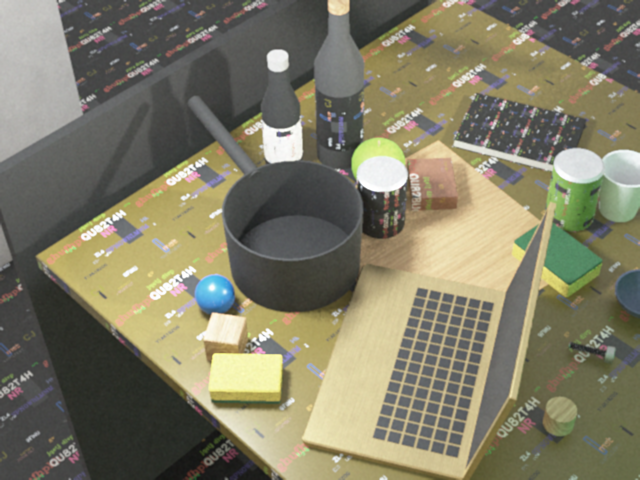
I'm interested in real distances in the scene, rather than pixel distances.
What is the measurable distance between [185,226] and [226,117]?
11.12 inches

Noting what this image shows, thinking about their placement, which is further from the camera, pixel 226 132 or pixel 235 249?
pixel 226 132

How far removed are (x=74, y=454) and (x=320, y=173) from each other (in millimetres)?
1113

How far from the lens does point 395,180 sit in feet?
5.175

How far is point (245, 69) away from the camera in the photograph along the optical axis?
72.76 inches

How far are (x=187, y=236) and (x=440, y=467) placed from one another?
54.7cm

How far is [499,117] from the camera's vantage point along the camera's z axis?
71.35 inches

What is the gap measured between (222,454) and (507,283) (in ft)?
3.361

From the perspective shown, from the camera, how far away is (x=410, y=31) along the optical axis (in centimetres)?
200.7

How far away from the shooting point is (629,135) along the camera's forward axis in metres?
1.799

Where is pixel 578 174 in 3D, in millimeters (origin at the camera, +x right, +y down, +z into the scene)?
(376, -95, 1579)

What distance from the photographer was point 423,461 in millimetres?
1369

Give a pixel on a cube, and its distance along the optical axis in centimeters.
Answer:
(225, 335), 146.8 centimeters

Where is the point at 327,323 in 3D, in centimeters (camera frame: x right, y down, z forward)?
(1.1, 11.8, 153.9)

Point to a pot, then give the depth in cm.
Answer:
[288, 228], 166.2 cm

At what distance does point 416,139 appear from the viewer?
180.2 centimetres

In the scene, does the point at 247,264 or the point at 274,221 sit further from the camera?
the point at 274,221

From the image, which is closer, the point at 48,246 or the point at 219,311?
the point at 219,311

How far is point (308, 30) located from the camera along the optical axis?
1.917 metres
